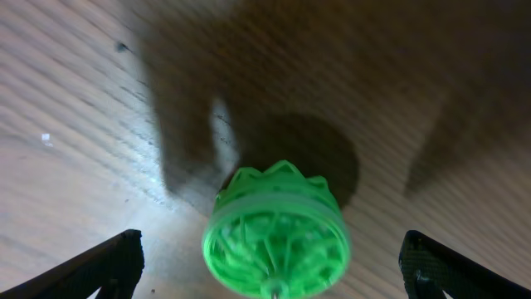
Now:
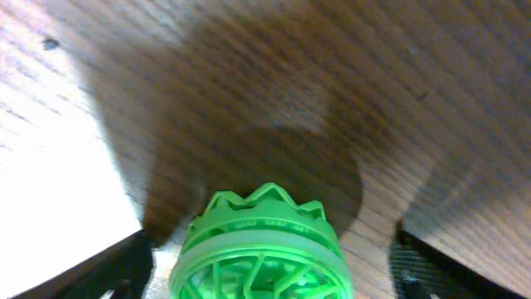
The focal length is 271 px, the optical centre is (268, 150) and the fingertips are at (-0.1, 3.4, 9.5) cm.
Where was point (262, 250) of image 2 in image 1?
[278, 205]
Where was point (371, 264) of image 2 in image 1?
[369, 237]
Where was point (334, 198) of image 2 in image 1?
[336, 175]
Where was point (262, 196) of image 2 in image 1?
[277, 170]
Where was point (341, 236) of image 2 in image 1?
[343, 208]
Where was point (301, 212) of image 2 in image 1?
[309, 183]
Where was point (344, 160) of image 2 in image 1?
[344, 142]
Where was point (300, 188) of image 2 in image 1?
[308, 166]
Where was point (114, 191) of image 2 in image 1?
[156, 166]
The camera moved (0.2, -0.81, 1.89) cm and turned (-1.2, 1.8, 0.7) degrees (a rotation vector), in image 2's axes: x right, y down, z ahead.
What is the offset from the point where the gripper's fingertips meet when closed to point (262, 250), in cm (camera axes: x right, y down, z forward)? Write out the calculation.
In image 1: (278, 205)
Lens distortion: small
Corrected for the turn = (278, 205) rotated by (1.2, -1.8, -0.7) degrees = (270, 199)
Shift in y = 199 - 250 = -51 px
Pixels from centre = 199 - 150 = 49 px
Depth = (focal length * move down - pixels from centre * move ahead) / shift = (271 * (-0.81) - 49 * 1.89) / (-51) = (-219.51 - 92.61) / (-51) = -312.12 / (-51) = 6.1 cm
Right of the camera = (x - centre x) * depth / focal length = (262 - 268) * 6.1 / 271 = -0.1 cm
Down from the camera = (y - centre y) * depth / focal length = (250 - 150) * 6.1 / 271 = 2.3 cm
Offset = (right, down, depth) - fingertips = (-0.1, 2.3, 6.1) - (-0.1, 3.4, 9.5) = (0.0, -1.1, -3.4) cm
Would the fingertips close on that exact spot? no
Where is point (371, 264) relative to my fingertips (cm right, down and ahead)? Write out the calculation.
In image 1: (369, 237)
Lens distortion: small
Corrected for the turn = (369, 237) rotated by (1.2, -1.8, -0.7) degrees = (360, 229)
Shift in y = 229 - 264 = -35 px
Pixels from centre = 229 - 150 = 79 px
Depth = (focal length * move down - pixels from centre * move ahead) / shift = (271 * (-0.81) - 79 * 1.89) / (-35) = (-219.51 - 149.31) / (-35) = -368.82 / (-35) = 10.5 cm
Right of the camera = (x - centre x) * depth / focal length = (371 - 268) * 10.5 / 271 = 4.0 cm
Down from the camera = (y - centre y) * depth / focal length = (264 - 150) * 10.5 / 271 = 4.4 cm
Offset = (right, down, depth) - fingertips = (4.0, 4.4, 10.5) - (-0.1, 3.4, 9.5) = (4.1, 1.0, 1.0) cm
Would the fingertips close on that exact spot? maybe
